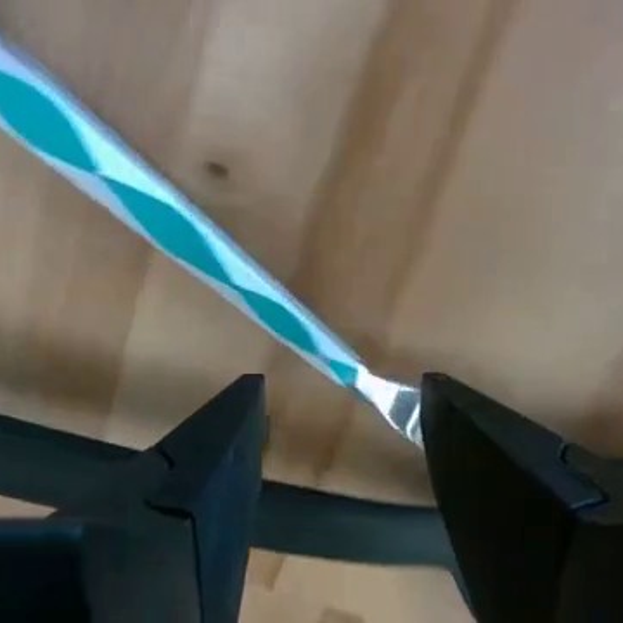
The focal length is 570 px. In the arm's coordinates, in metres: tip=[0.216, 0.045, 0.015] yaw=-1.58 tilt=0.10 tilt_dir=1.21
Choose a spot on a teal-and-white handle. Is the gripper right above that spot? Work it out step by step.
Teal-and-white handle: pixel (147, 206)
Where the gripper would land: (355, 353)
Offset right in the image ≈ -0.044 m
Offset up in the image ≈ 0.035 m
Image right, in the arm's axes = (cos(yaw), sin(yaw)) = (cos(-1.58), sin(-1.58)) = (-0.009, -1.000)
Image up, in the arm's axes = (-sin(yaw), cos(yaw)) = (1.000, -0.009)
Move = offset right × image right + offset up × image up = -0.044 × (-0.009, -1.000) + 0.035 × (1.000, -0.009) = (0.035, 0.044) m
New position = tip + move = (0.216, 0.045) + (0.035, 0.044) = (0.251, 0.089) m
Length of the move = √(0.035² + 0.044²) = 0.056 m
Lined up (within 0.02 m)? 0.056 ≥ 0.02, so no
